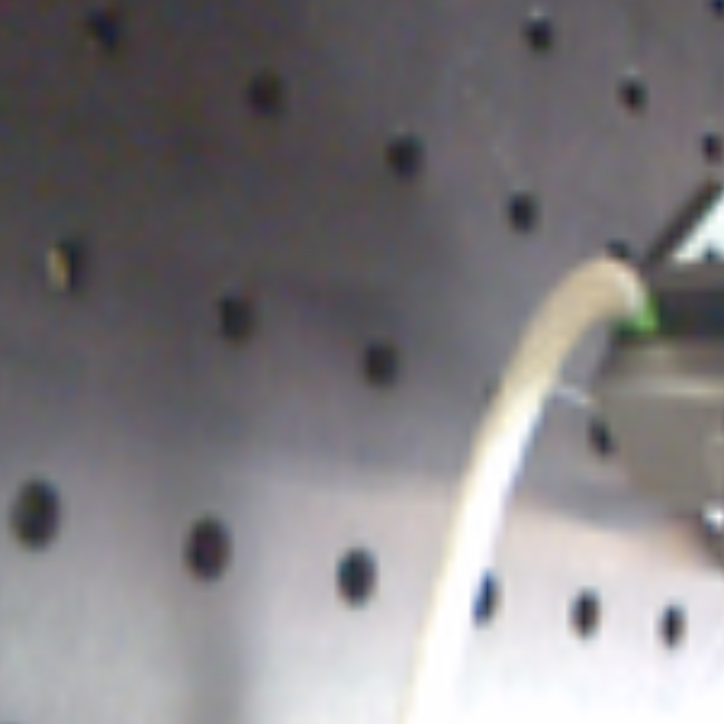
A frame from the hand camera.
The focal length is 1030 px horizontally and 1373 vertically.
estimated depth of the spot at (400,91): 0.157 metres
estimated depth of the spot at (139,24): 0.135 metres
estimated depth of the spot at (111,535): 0.131 metres
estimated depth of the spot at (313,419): 0.148 metres
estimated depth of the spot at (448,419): 0.161 metres
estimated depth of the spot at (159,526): 0.135 metres
